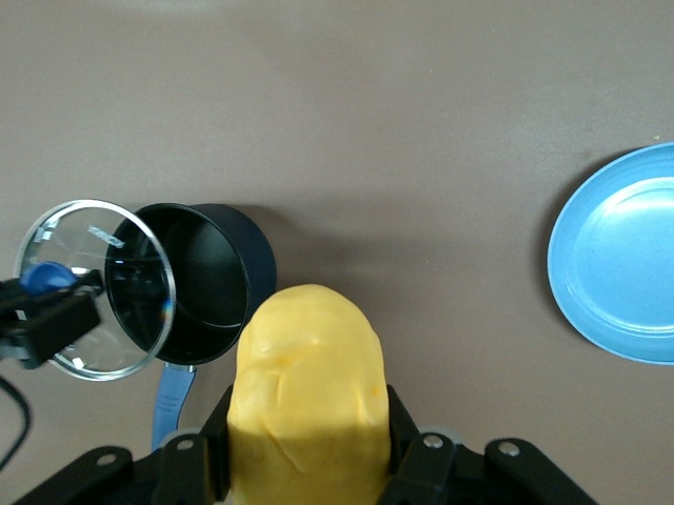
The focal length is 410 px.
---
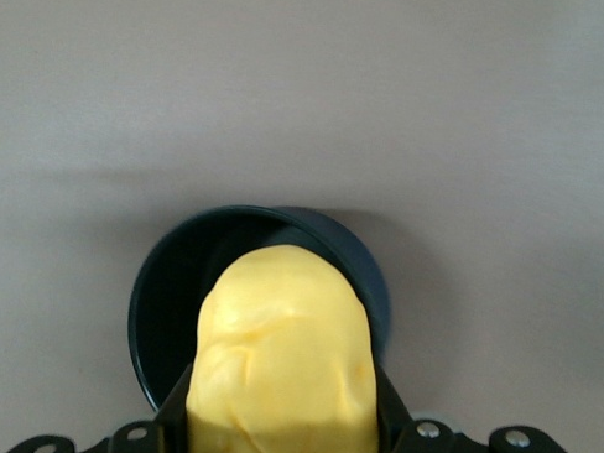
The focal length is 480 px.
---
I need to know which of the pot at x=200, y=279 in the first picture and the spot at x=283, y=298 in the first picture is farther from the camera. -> Ranking the pot at x=200, y=279 in the first picture and the spot at x=283, y=298 in the first picture by depth, the farther comes out as the pot at x=200, y=279 in the first picture.
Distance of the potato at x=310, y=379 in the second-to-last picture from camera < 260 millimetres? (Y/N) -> Y
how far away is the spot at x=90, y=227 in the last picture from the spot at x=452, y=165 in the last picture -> The Euclidean distance from the spot at x=452, y=165 in the last picture to the spot at x=90, y=227 in the last picture measures 311 millimetres.
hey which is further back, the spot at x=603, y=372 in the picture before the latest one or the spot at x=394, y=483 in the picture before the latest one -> For the spot at x=603, y=372 in the picture before the latest one versus the spot at x=394, y=483 in the picture before the latest one, the deeper object is the spot at x=603, y=372 in the picture before the latest one.
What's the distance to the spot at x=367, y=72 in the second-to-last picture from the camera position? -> The range from the camera to the spot at x=367, y=72 in the second-to-last picture is 406 millimetres.
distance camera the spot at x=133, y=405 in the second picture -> The spot at x=133, y=405 in the second picture lies at roughly 433 millimetres from the camera.
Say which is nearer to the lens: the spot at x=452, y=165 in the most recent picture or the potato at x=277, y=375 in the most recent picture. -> When the spot at x=452, y=165 in the most recent picture and the potato at x=277, y=375 in the most recent picture are compared by distance to the camera, the closer is the potato at x=277, y=375 in the most recent picture.
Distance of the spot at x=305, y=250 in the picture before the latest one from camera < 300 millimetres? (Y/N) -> N
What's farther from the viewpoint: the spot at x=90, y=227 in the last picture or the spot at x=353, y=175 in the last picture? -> Comparing the spot at x=353, y=175 in the last picture and the spot at x=90, y=227 in the last picture, the more distant object is the spot at x=90, y=227 in the last picture.
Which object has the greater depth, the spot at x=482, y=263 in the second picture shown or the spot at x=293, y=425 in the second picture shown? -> Of the two, the spot at x=482, y=263 in the second picture shown and the spot at x=293, y=425 in the second picture shown, the farther is the spot at x=482, y=263 in the second picture shown.
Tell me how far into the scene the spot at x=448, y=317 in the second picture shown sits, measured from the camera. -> The camera depth at the spot at x=448, y=317 in the second picture shown is 341 millimetres.
